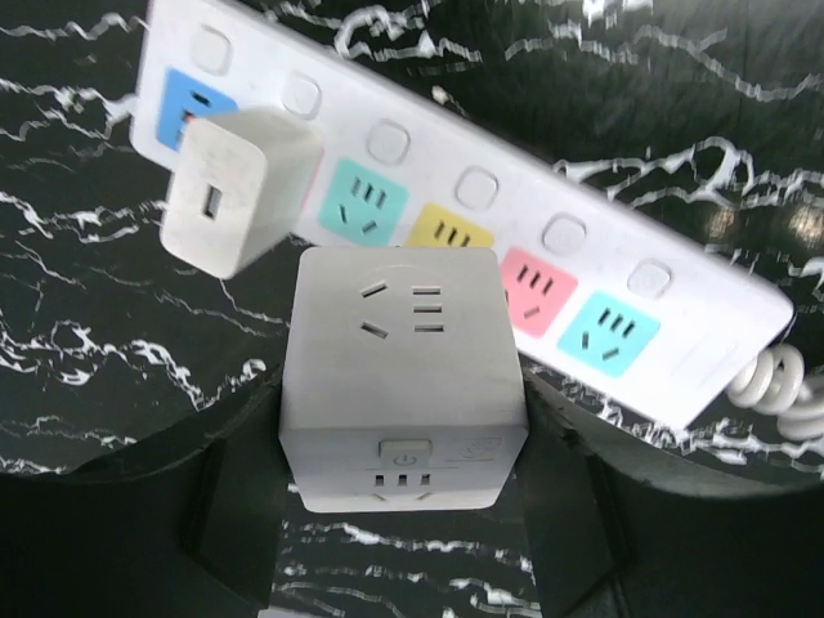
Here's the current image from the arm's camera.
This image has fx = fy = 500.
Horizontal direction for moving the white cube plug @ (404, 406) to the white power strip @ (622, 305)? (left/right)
Right.

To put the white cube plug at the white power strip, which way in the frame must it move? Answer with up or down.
Up.

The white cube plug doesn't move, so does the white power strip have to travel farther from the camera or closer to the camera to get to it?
Closer.

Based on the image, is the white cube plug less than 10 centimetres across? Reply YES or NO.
YES.

